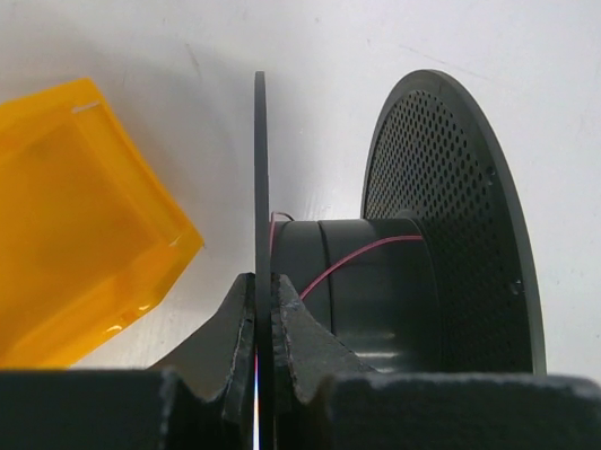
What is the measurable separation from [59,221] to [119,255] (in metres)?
0.042

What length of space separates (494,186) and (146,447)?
12.6 cm

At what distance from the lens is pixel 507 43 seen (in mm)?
393

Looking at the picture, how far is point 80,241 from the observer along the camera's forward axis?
0.304 meters

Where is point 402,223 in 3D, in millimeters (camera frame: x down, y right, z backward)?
(0, 41, -202)

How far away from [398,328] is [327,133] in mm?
204

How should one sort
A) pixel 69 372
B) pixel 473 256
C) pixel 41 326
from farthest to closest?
1. pixel 41 326
2. pixel 473 256
3. pixel 69 372

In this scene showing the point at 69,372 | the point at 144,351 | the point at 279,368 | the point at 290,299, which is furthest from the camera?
the point at 144,351

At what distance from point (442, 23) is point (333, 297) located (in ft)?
0.924

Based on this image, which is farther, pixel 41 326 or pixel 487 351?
pixel 41 326

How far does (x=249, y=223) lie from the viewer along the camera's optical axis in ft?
1.115

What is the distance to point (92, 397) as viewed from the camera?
0.032m

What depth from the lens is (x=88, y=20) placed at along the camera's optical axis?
0.290 m

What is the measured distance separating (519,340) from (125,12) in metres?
0.286

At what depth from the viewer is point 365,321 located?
0.174m

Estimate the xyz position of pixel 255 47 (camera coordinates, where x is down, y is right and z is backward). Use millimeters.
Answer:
(-119, -30, -326)

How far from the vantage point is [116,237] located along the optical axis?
1.020 ft

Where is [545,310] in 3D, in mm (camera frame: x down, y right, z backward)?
(76, 215, -441)

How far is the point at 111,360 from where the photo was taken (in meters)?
0.320

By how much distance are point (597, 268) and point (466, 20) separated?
0.254 m

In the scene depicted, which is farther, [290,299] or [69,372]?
[290,299]

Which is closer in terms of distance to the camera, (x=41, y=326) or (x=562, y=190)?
(x=41, y=326)

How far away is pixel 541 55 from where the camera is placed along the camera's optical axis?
1.329ft
